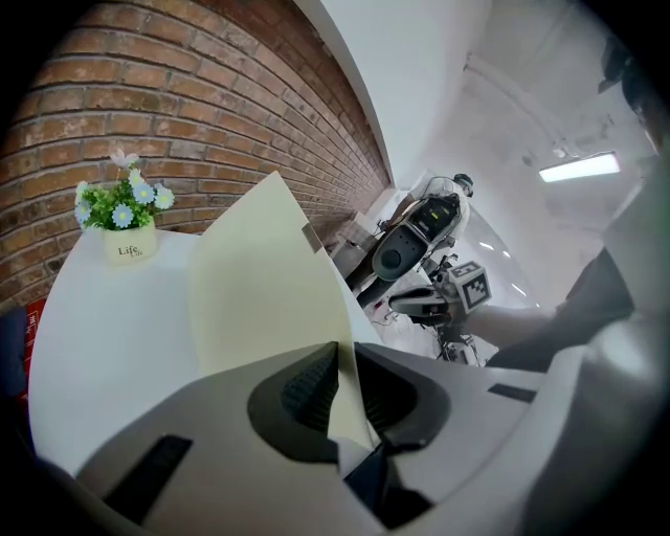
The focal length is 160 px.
larger camera distance the point at (411,132) or the point at (448,287) - The point at (411,132).
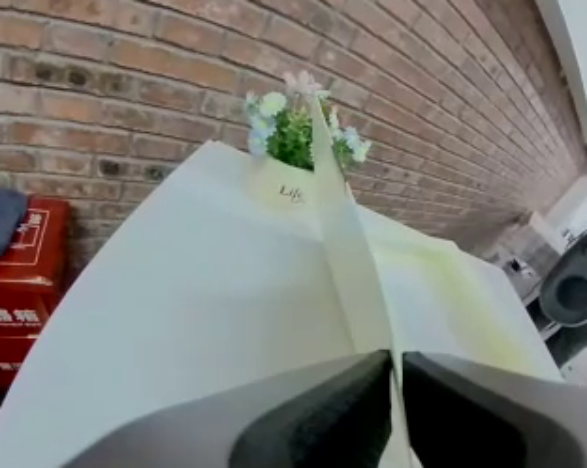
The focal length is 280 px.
larger camera distance the point at (443,96) or the point at (475,202) - The point at (475,202).
